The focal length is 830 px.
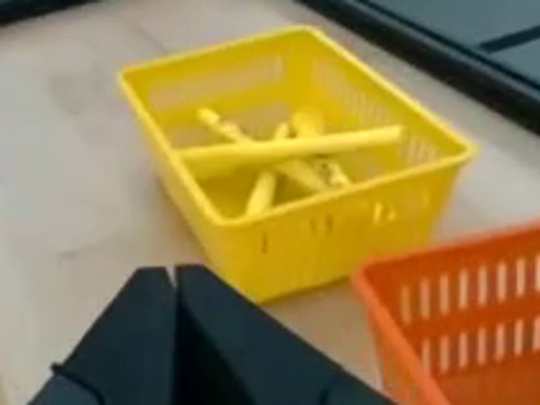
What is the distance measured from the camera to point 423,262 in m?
0.304

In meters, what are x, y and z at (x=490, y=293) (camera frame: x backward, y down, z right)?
(-0.317, 0.032, 0.075)

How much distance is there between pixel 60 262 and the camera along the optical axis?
15.32 inches

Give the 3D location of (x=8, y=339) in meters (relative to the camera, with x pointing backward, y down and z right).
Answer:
(-0.347, 0.060, -0.113)

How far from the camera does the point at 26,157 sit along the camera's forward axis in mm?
469

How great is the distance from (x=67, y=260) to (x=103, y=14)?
314 mm

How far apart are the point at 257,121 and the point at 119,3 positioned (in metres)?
0.254

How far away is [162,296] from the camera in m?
0.093

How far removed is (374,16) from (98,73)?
0.189 m

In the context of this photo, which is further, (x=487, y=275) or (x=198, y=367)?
(x=487, y=275)

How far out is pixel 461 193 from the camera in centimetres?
42.8

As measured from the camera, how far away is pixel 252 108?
0.463 m

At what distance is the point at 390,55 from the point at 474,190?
0.510ft

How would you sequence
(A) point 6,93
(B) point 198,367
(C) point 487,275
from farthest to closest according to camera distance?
(A) point 6,93
(C) point 487,275
(B) point 198,367

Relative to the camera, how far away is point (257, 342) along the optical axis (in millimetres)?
82

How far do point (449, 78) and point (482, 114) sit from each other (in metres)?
0.039

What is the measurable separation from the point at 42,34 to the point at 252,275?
1.176 feet

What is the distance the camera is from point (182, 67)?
1.442 ft

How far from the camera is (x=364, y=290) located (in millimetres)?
285

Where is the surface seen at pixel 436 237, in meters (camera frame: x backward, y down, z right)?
(-0.401, 0.015, 0.072)

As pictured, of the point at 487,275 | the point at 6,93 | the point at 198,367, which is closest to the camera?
the point at 198,367

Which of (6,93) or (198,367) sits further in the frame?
(6,93)
